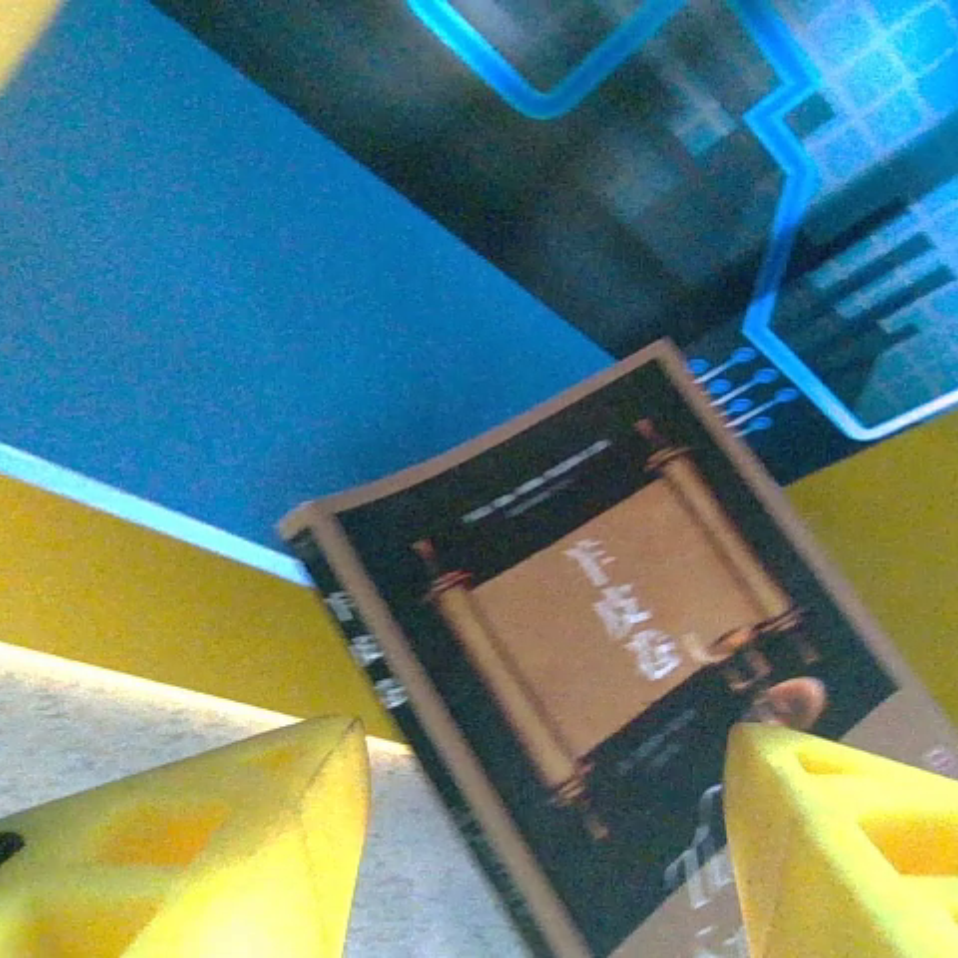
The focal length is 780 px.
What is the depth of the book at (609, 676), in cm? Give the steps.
Physical size: about 14.7 cm
Edges: (433, 784), (819, 550)
Apparent size = sqrt((819 - 433)^2 + (784 - 550)^2) = 451 px
Distance = focal length * physical size / apparent size = 780 * 14.7 / 451 = 25.4 cm
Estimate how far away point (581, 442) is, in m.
0.265
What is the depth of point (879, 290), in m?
0.638
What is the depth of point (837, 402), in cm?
74.8
